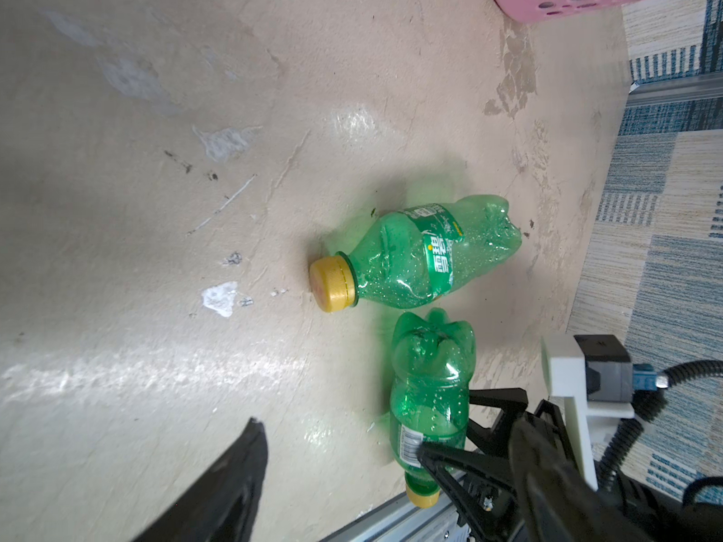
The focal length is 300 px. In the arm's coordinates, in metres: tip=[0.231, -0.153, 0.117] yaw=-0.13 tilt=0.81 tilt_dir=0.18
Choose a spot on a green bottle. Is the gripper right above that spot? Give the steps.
Green bottle: pixel (427, 247)
Spot straight below the gripper: (249, 327)
Error right in the picture ~ 0.087 m
Error up in the picture ~ 0.037 m
Picture right, in the arm's axes = (cos(yaw), sin(yaw)) = (cos(-0.13), sin(-0.13)) = (0.992, -0.130)
Picture up, in the arm's axes = (-sin(yaw), cos(yaw)) = (0.130, 0.992)
Move = error right * picture right + error up * picture up = 0.087 * (0.992, -0.130) + 0.037 * (0.130, 0.992) = (0.091, 0.025) m
Target = tip + move = (0.231, -0.153) + (0.091, 0.025) = (0.322, -0.128) m
Distance to move = sqrt(0.091**2 + 0.025**2) = 0.094 m
Lined up (within 0.02 m)? 0.094 >= 0.02, so no
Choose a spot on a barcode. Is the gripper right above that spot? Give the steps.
Barcode: pixel (410, 437)
Spot straight below the gripper: (249, 327)
Error right in the picture ~ 0.087 m
Error up in the picture ~ -0.097 m
Picture right, in the arm's axes = (cos(yaw), sin(yaw)) = (cos(-0.13), sin(-0.13)) = (0.992, -0.130)
Picture up, in the arm's axes = (-sin(yaw), cos(yaw)) = (0.130, 0.992)
Move = error right * picture right + error up * picture up = 0.087 * (0.992, -0.130) + (-0.097) * (0.130, 0.992) = (0.074, -0.108) m
Target = tip + move = (0.231, -0.153) + (0.074, -0.108) = (0.305, -0.261) m
Distance to move = sqrt(0.074**2 + (-0.108)**2) = 0.131 m
Lined up (within 0.02 m)? 0.131 >= 0.02, so no
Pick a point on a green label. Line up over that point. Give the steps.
Green label: pixel (430, 217)
Spot straight below the gripper: (249, 327)
Error right in the picture ~ 0.098 m
Error up in the picture ~ 0.052 m
Picture right, in the arm's axes = (cos(yaw), sin(yaw)) = (cos(-0.13), sin(-0.13)) = (0.992, -0.130)
Picture up, in the arm's axes = (-sin(yaw), cos(yaw)) = (0.130, 0.992)
Move = error right * picture right + error up * picture up = 0.098 * (0.992, -0.130) + 0.052 * (0.130, 0.992) = (0.104, 0.039) m
Target = tip + move = (0.231, -0.153) + (0.104, 0.039) = (0.335, -0.114) m
Distance to move = sqrt(0.104**2 + 0.039**2) = 0.111 m
Lined up before moving (within 0.02 m)? 0.111 >= 0.02, so no
